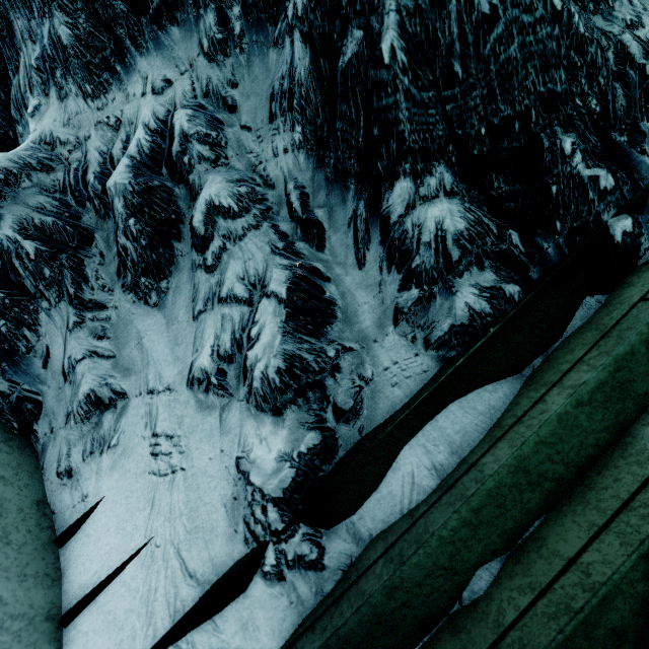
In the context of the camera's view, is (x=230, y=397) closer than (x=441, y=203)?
No

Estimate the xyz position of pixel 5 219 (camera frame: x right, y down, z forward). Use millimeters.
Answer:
(-1145, -377, 1165)

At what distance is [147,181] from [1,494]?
3.44 ft

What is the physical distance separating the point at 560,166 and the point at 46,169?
1768mm

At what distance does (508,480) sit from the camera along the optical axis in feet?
2.18

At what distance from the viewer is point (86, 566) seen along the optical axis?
0.89 metres

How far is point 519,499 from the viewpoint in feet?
2.20

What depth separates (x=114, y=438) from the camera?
3.32 ft

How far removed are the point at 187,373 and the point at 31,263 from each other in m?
0.72

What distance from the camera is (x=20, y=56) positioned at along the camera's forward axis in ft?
5.26

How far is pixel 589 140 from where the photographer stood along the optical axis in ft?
2.84

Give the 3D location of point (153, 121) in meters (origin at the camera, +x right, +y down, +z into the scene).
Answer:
(-0.64, -0.76, 1.21)

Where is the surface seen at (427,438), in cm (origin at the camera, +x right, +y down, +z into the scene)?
(25, 27, 78)

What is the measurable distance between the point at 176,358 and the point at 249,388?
0.32m

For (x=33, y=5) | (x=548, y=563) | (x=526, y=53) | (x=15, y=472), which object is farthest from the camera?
(x=33, y=5)

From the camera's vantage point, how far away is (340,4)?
82 centimetres

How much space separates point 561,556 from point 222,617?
0.72m

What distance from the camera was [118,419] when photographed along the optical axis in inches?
40.9

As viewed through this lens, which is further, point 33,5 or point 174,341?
point 33,5

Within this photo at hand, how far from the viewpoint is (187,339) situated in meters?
1.03

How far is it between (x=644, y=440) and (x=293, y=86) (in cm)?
129

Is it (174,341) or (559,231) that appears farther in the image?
(174,341)

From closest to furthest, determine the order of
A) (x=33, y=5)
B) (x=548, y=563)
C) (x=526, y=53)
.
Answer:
(x=548, y=563), (x=526, y=53), (x=33, y=5)
